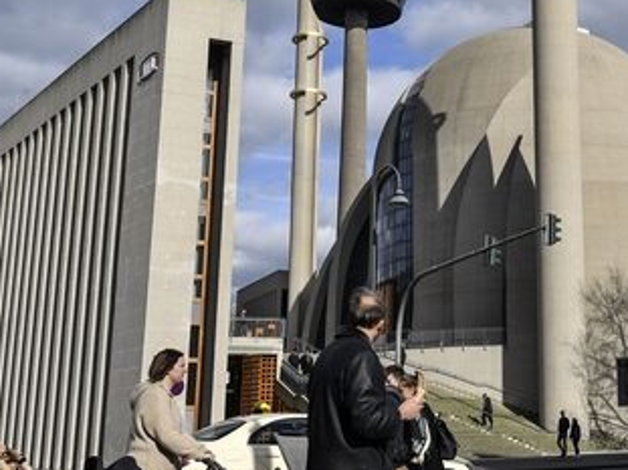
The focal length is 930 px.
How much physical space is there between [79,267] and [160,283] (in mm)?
7145

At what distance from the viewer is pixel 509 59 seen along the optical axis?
64086 millimetres

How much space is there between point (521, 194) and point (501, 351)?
415 inches

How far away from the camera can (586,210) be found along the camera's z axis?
162 ft

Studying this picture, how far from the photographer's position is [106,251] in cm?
3042

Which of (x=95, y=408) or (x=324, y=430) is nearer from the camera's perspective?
(x=324, y=430)

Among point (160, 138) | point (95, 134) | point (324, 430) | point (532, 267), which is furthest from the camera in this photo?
point (532, 267)

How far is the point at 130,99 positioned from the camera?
100ft

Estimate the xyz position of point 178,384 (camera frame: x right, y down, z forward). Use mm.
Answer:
(-937, 1048, 6635)

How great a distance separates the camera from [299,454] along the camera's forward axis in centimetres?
825

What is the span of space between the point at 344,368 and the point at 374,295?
1.83ft

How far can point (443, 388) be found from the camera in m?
46.2

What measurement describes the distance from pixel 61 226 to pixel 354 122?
4200 cm

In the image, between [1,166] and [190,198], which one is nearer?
[190,198]

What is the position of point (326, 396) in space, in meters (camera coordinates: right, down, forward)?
(0.06, 0.80, 4.60)

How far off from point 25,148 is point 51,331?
33.6 ft

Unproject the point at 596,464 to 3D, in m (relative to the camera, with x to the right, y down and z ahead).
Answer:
(8.51, 6.96, 27.17)

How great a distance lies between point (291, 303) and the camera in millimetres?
77785

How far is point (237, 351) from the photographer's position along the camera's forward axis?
40921 millimetres

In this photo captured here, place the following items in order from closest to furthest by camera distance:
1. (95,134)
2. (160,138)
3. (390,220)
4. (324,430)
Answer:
1. (324,430)
2. (160,138)
3. (95,134)
4. (390,220)

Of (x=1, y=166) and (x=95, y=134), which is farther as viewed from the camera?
(x=1, y=166)

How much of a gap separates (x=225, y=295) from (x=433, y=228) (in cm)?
3415

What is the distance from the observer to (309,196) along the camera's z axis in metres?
78.6
